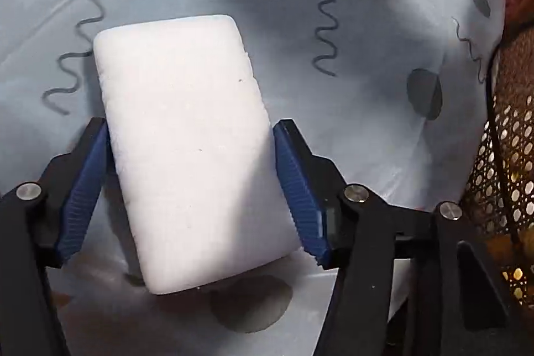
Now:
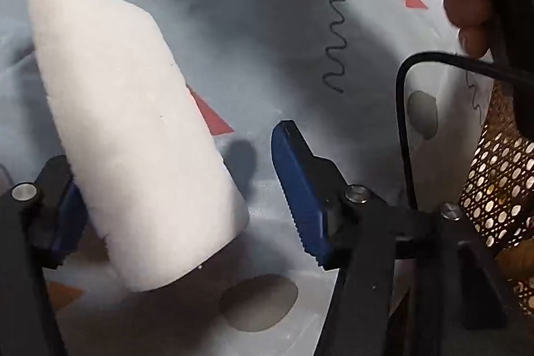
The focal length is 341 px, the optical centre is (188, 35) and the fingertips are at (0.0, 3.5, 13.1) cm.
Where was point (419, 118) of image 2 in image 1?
[421, 97]
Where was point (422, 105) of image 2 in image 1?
[423, 84]
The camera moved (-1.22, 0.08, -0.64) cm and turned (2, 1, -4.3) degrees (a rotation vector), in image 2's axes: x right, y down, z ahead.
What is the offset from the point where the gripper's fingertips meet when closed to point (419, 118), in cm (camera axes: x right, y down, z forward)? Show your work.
Match in image 1: (421, 97)
Lens distortion: too large to triangulate
Estimated depth ≈ 16.0 cm
Right of the camera ≈ 13.4 cm
Down from the camera ≈ 4.8 cm
From the fingertips = (right, down, depth) - fingertips = (13.4, 4.8, 16.0) - (0.0, 3.5, 13.1) = (13.4, 1.3, 2.9) cm
Would closing now pinch that exact spot? no
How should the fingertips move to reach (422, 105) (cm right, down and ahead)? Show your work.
Match in image 1: (423, 84)
Lens distortion: too large to triangulate
Estimated depth ≈ 16.4 cm
Right of the camera ≈ 13.8 cm
Down from the camera ≈ 4.1 cm
From the fingertips = (right, down, depth) - fingertips = (13.8, 4.1, 16.4) - (0.0, 3.5, 13.1) = (13.8, 0.6, 3.3) cm
Would closing now pinch that exact spot? no
